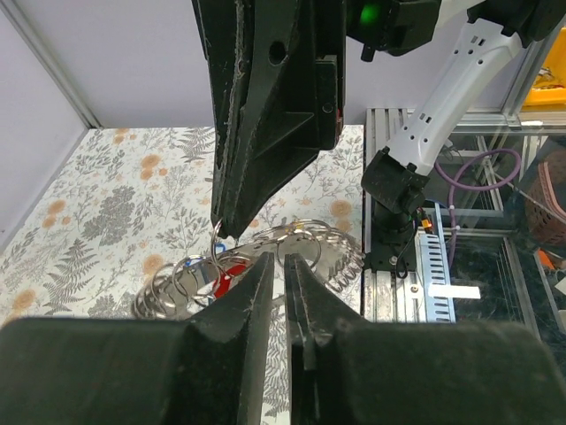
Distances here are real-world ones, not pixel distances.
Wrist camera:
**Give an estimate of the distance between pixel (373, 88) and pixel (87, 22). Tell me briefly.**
Estimated: 629 millimeters.

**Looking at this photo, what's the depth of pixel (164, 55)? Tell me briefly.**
Approximately 755 millimeters.

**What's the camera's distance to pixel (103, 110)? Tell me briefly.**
903 millimeters, roughly.

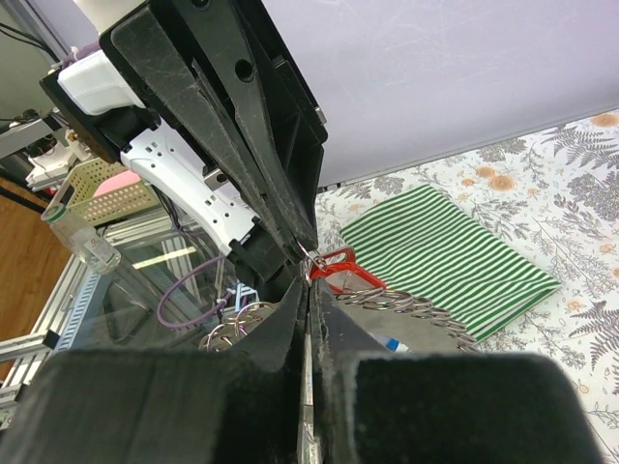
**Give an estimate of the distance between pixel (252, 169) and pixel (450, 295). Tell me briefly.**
Estimated: 440 millimeters.

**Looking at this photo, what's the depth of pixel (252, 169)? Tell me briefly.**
Approximately 161 millimeters.

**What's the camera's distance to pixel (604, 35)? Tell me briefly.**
666 millimeters, roughly.

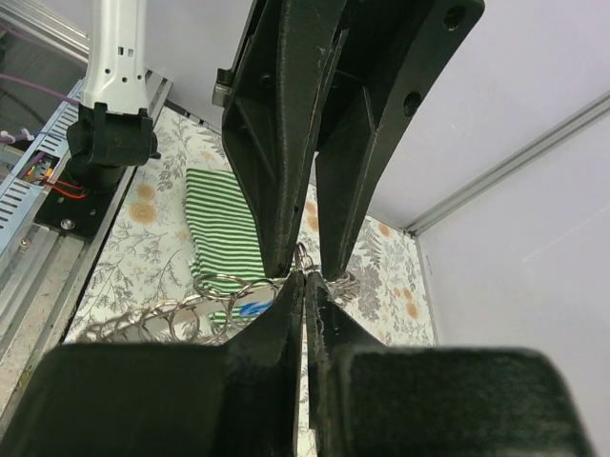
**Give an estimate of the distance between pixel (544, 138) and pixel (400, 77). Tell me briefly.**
Estimated: 857 millimeters.

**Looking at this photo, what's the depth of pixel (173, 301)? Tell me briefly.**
Approximately 513 millimeters.

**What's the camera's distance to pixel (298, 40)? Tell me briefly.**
123 millimeters, roughly.

